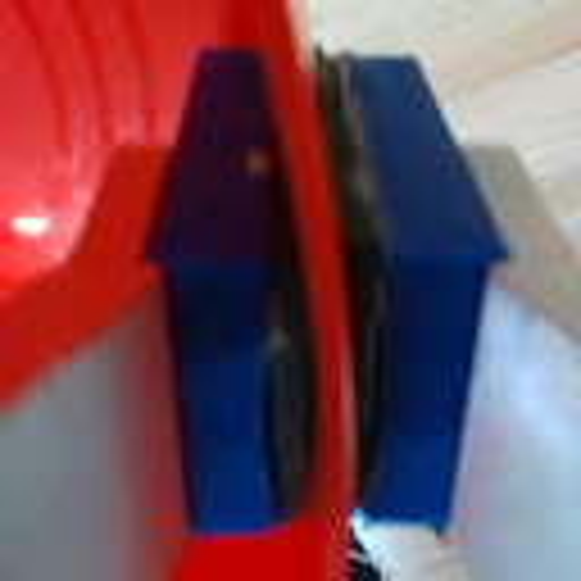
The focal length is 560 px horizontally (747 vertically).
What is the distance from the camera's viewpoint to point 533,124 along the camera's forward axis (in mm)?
426

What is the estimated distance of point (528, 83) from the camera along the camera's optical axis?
411 mm

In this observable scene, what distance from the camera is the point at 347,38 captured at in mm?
393

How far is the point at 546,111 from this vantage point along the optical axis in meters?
0.421

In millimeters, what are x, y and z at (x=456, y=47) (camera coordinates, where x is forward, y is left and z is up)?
(397, -116, 127)

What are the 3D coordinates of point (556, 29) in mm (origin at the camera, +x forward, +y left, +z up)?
(392, -184, 135)

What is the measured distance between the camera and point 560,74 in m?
0.408

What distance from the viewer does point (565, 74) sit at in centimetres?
40.8

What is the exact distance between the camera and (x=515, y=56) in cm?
40.1

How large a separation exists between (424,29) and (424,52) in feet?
0.040

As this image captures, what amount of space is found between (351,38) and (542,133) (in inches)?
6.26

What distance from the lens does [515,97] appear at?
41.6cm

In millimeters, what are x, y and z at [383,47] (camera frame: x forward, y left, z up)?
(397, -65, 127)

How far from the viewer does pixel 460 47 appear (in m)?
0.398

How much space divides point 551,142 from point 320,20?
19.3 cm
